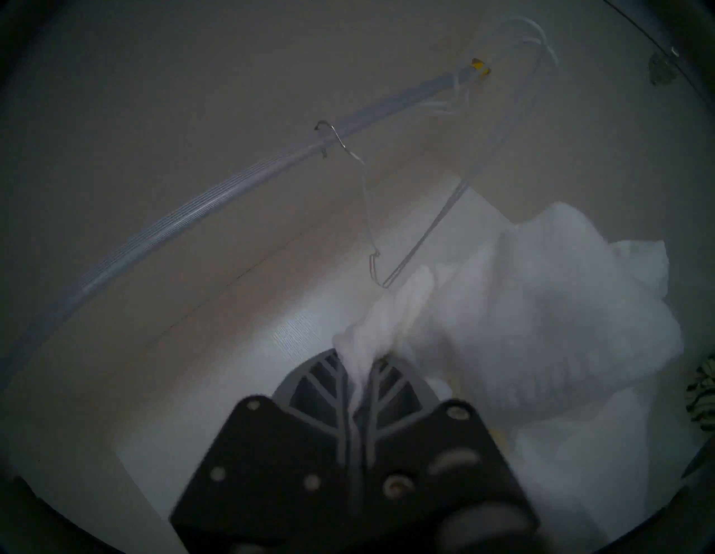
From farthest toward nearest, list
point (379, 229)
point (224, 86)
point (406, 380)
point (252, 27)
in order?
point (379, 229) → point (224, 86) → point (252, 27) → point (406, 380)

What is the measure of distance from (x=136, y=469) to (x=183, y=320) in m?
0.28

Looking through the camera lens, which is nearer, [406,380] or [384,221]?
[406,380]

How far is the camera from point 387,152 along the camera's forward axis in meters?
0.58

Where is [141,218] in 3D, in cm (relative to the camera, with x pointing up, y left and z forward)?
(6.1, 22.8, 26.2)

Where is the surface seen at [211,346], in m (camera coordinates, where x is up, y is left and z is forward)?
(-0.126, 0.258, 0.467)

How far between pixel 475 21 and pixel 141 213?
2.015ft

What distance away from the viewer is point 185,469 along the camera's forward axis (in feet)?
1.24

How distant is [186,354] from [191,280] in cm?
14.3

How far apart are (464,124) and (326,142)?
445 mm

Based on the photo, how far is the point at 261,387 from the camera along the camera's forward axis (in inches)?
17.63

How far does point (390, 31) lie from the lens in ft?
1.04

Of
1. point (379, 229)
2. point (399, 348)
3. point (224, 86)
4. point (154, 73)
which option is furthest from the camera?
point (379, 229)

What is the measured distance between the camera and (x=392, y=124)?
0.50 metres

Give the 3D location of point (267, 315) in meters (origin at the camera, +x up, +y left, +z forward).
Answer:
(-0.075, 0.164, 0.502)

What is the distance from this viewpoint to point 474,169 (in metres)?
0.66

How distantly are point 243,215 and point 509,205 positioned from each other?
2.017 ft

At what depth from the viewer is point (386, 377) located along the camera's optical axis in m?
0.10

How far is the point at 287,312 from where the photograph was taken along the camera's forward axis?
508 millimetres

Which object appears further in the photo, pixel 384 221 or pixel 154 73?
pixel 384 221

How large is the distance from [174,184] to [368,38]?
29.3cm

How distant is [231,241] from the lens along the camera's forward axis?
42.3 centimetres

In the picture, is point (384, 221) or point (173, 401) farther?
point (384, 221)
